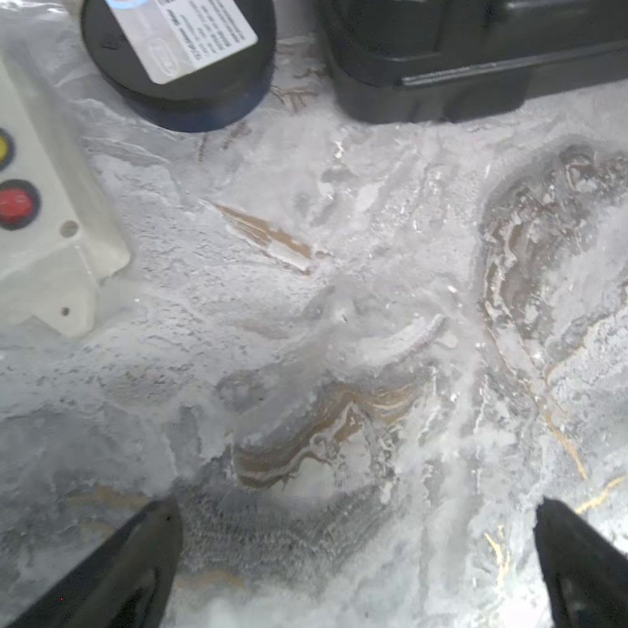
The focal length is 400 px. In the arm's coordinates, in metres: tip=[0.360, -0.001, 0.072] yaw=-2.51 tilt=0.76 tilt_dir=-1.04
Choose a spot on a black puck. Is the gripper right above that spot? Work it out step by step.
Black puck: at (178, 25)
Where the gripper would land: (343, 486)
Error right in the picture: about -0.076 m
Error up in the picture: about 0.179 m
Picture right, in the arm's axes = (cos(yaw), sin(yaw)) = (cos(-2.51), sin(-2.51)) = (-0.807, -0.590)
Picture up, in the arm's axes = (-sin(yaw), cos(yaw)) = (0.590, -0.807)
Move = error right * picture right + error up * picture up = -0.076 * (-0.807, -0.590) + 0.179 * (0.590, -0.807) = (0.167, -0.100) m
Target = tip + move = (0.360, -0.001) + (0.167, -0.100) = (0.527, -0.101) m
Distance to move = sqrt(0.167^2 + (-0.100)^2) = 0.195 m
Lined up (within 0.02 m)? 0.195 >= 0.02, so no
